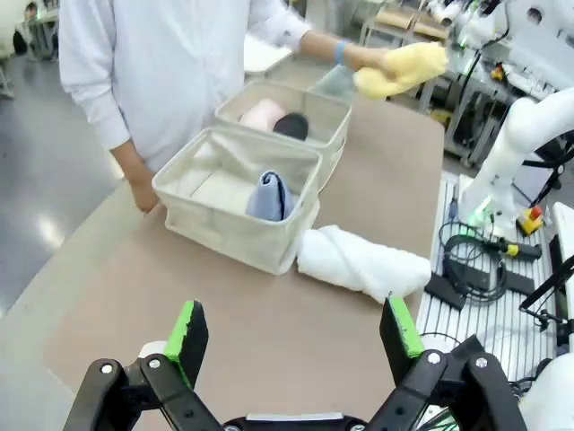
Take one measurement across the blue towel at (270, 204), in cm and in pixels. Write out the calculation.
Actual size ≈ 6.8 cm
Opposite edges: (263, 219), (282, 181)
Size in the image = √((282 - 263)² + (219 - 181)²) = 42 px
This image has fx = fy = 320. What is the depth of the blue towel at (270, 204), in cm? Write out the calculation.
Distance from the camera = focal length · actual size / size in the image = 320 · 6.8 / 42 = 51.8 cm
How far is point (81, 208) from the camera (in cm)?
177.7
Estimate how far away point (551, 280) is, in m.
0.560
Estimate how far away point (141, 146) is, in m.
0.724
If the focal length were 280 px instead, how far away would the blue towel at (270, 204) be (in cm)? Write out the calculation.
Distance from the camera = focal length · actual size / size in the image = 280 · 6.8 / 42 = 45.3 cm
